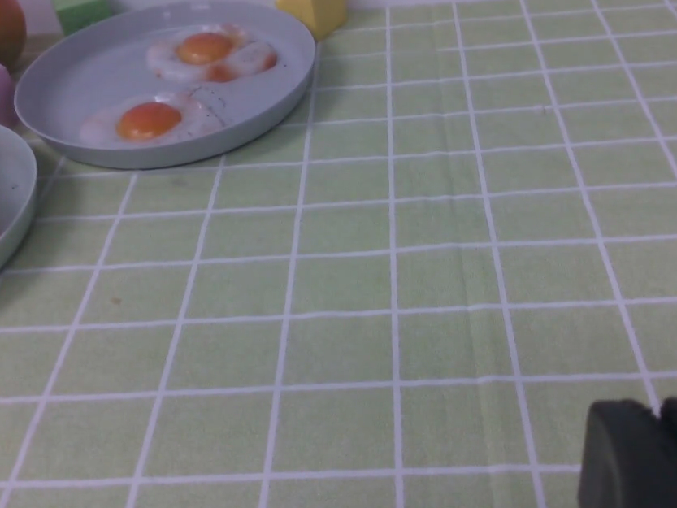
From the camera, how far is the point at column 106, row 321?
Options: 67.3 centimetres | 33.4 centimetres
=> 33.4 centimetres
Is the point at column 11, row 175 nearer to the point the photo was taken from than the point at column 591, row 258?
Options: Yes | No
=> No
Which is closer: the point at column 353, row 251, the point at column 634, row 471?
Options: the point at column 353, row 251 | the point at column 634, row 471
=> the point at column 634, row 471
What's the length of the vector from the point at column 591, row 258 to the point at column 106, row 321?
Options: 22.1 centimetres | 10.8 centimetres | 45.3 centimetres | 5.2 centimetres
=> 22.1 centimetres
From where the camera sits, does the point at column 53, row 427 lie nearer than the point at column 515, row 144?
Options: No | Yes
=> Yes
